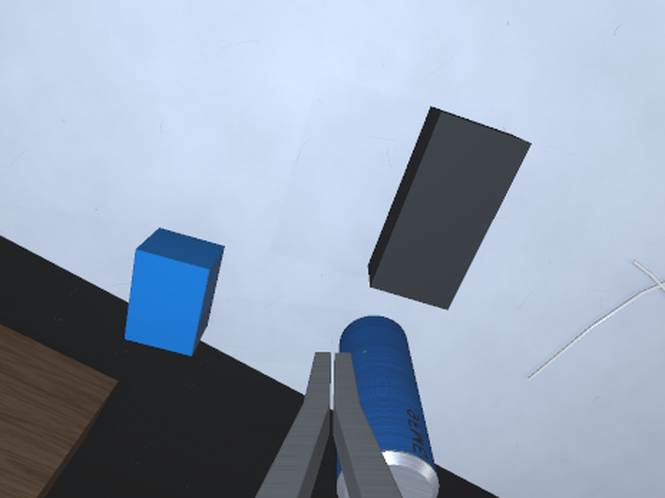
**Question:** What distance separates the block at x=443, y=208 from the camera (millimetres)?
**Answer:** ~265 millimetres

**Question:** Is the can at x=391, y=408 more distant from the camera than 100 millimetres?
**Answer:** yes

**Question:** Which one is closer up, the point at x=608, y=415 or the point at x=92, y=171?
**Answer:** the point at x=92, y=171

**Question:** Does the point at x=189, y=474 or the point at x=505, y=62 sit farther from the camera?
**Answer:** the point at x=189, y=474

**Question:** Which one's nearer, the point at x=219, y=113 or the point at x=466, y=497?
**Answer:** the point at x=219, y=113

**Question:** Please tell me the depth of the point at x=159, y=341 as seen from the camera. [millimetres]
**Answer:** ~301 millimetres

